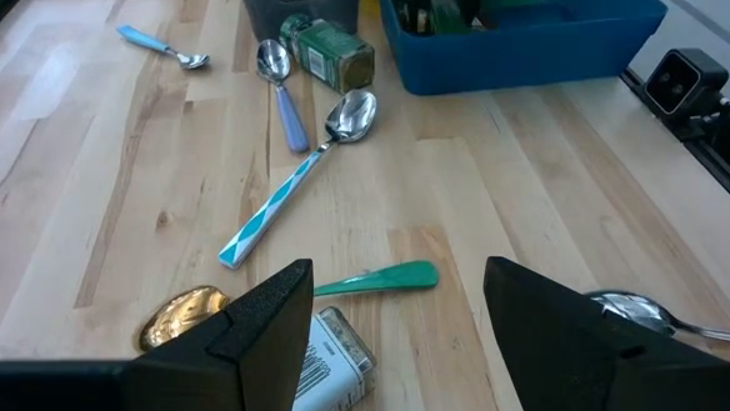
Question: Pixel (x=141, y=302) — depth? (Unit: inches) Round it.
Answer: 11

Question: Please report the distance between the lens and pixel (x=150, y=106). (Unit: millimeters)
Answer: 408

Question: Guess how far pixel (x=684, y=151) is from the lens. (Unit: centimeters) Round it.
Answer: 35

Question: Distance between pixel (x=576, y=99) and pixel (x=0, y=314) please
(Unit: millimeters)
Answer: 506

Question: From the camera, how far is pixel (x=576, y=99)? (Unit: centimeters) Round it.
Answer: 40

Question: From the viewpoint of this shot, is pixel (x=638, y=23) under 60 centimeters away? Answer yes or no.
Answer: yes

